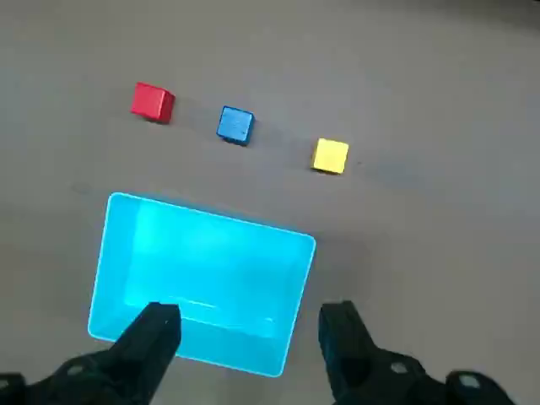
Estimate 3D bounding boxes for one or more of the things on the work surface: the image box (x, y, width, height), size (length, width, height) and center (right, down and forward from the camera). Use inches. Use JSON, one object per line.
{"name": "red cube", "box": [131, 82, 44, 41], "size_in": [2.1, 2.0, 1.9], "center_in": [-7.6, -6.4, 21.5]}
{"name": "blue plastic bin", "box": [88, 193, 228, 184], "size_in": [12.9, 9.1, 3.4], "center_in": [-4.5, 5.3, 22.1]}

